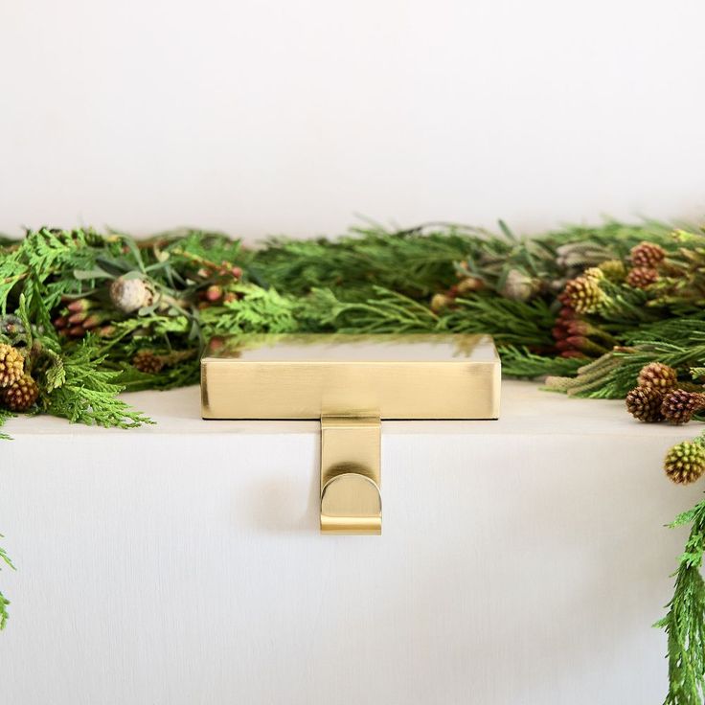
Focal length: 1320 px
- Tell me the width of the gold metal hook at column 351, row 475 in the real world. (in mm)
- 25 millimetres.
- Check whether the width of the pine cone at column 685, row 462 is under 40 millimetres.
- Yes.
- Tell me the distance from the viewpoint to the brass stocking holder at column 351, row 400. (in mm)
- 574 millimetres.
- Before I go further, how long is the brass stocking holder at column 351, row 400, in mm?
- 129 millimetres.
